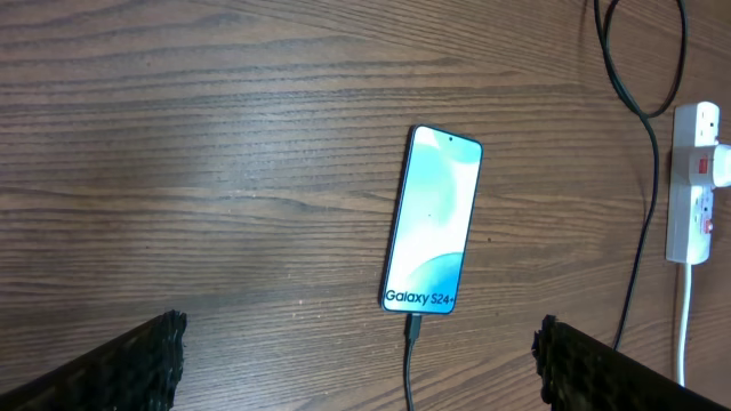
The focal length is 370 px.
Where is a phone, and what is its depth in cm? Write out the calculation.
Location: (440, 178)
Edge pixels: (415, 312), (448, 132)
Apparent size = √((448 − 415)² + (312 − 132)²) = 183 px
True size ≈ 15.6 cm
Depth = focal length × true size / apparent size = 370 × 15.6 / 183 = 31.5 cm
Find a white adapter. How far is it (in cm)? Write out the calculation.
Location: (701, 158)
Edge pixels: (695, 264), (705, 101)
Apparent size = √((705 − 695)² + (264 − 101)²) = 163 px
True size ≈ 20.7 cm
Depth = focal length × true size / apparent size = 370 × 20.7 / 163 = 47.0 cm
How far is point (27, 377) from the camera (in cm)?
21.5
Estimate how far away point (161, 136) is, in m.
0.235
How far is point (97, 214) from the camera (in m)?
0.223
